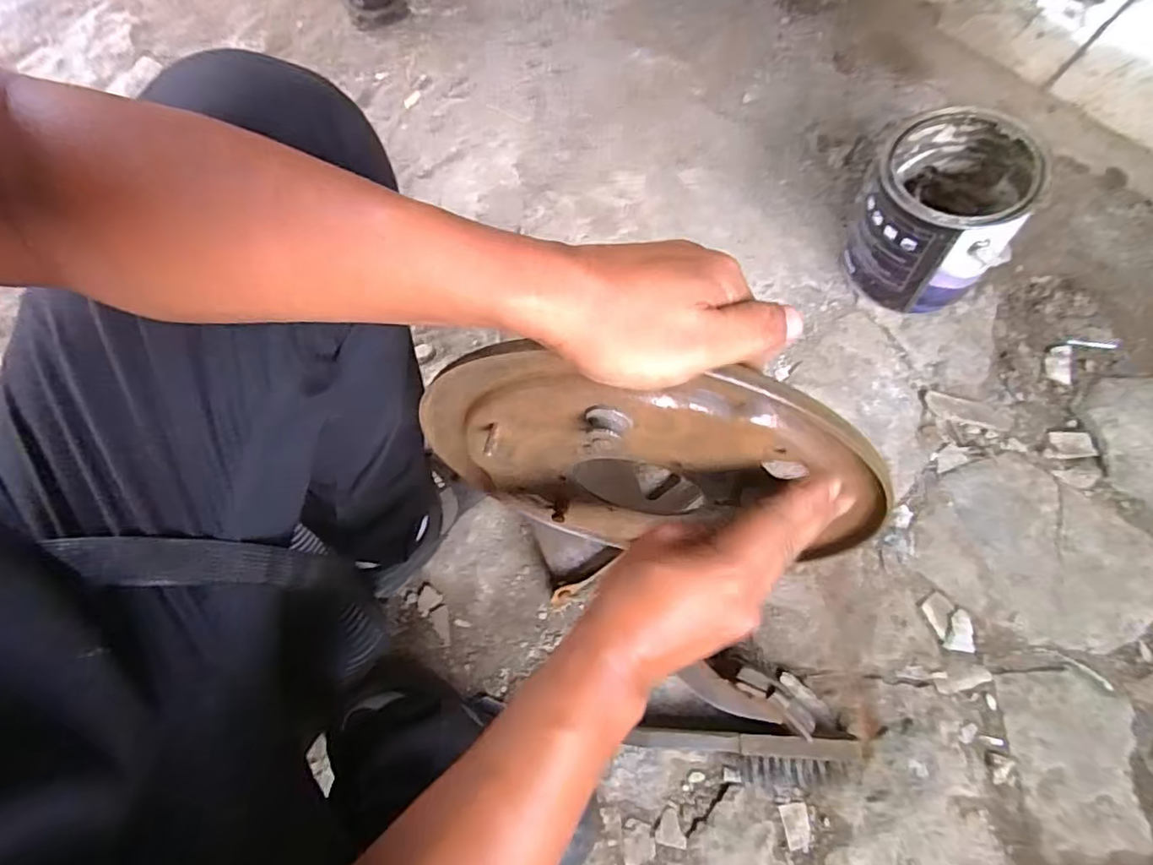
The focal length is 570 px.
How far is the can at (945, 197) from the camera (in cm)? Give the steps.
Opposite edges: (1001, 114), (876, 303)
Physical size ≈ 25.0 cm
Apparent size = √((1001 − 876)² + (303 − 114)²) = 227 px
Distance from the camera = focal length × physical size ÷ apparent size = 570 × 25.0 ÷ 227 = 62.8 cm
